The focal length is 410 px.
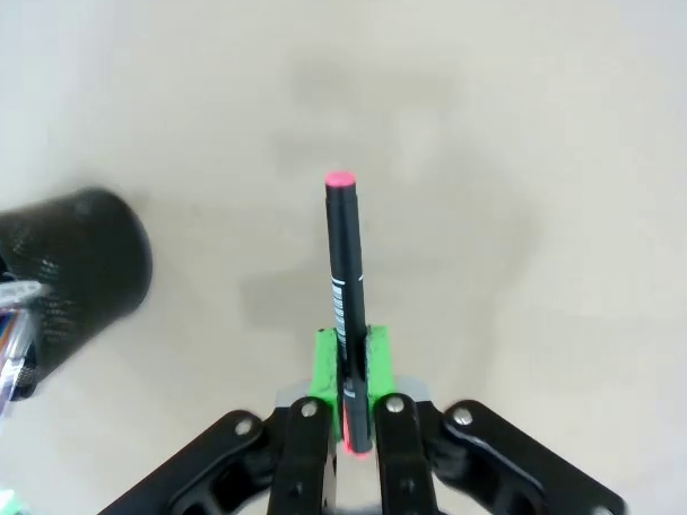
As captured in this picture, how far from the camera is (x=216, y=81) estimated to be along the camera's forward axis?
180 millimetres

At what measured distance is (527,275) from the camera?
198 mm

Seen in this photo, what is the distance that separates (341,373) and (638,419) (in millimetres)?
229

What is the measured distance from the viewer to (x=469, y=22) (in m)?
0.163

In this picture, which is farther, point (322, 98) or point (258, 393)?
point (258, 393)

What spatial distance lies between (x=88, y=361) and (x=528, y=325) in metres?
0.275

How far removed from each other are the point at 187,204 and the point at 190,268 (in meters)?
0.034

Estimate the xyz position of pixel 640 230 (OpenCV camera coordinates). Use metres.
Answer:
(0.163, -0.015, 0.185)

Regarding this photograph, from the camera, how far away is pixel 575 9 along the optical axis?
6.09 inches

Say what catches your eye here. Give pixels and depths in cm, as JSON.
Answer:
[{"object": "pen holder", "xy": [74, 272], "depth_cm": 15.0}]

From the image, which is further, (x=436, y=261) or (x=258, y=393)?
(x=258, y=393)

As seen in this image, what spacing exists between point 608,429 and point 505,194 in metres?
0.180

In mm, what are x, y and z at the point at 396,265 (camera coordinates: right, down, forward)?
(26, 4, 202)

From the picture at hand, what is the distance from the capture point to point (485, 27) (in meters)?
0.163

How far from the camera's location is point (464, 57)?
0.169 meters

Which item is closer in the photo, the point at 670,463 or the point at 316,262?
the point at 316,262

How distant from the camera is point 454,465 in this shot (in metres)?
0.094

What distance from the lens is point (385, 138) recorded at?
0.604 feet
